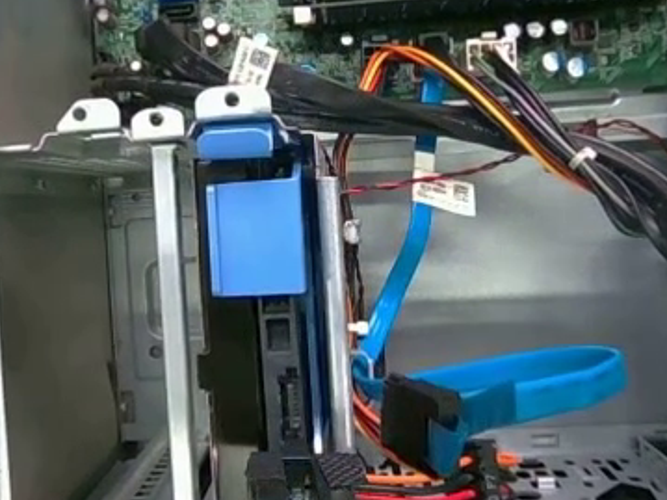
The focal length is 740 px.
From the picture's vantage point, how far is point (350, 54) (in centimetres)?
29.9

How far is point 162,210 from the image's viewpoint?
170 millimetres

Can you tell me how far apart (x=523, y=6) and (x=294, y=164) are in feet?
0.54

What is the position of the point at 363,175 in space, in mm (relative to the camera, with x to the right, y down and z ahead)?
(12, -33, 324)

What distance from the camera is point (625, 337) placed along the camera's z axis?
0.33m

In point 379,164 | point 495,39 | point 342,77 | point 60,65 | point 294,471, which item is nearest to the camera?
point 294,471

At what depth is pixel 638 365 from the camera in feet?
1.08

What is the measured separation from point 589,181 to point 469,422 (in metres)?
0.10

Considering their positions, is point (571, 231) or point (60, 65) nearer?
point (60, 65)

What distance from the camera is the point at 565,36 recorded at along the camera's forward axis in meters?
0.30

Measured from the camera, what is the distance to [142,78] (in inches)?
10.34

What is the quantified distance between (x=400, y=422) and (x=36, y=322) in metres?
0.12

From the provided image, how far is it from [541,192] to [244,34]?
0.470ft

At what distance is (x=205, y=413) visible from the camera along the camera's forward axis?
175mm

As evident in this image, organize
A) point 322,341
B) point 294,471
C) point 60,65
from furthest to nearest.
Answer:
point 60,65, point 322,341, point 294,471

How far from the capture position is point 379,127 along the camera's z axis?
0.816ft

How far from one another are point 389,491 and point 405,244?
0.10 meters

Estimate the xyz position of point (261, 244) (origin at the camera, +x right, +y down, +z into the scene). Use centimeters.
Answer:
(-1.7, -0.1, 16.8)

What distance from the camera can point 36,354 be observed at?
0.751 ft

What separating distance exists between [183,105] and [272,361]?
118mm

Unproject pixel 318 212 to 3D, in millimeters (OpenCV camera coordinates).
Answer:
(-4, -9, 179)

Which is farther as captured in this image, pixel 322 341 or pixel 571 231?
pixel 571 231

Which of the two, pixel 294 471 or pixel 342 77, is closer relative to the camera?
pixel 294 471
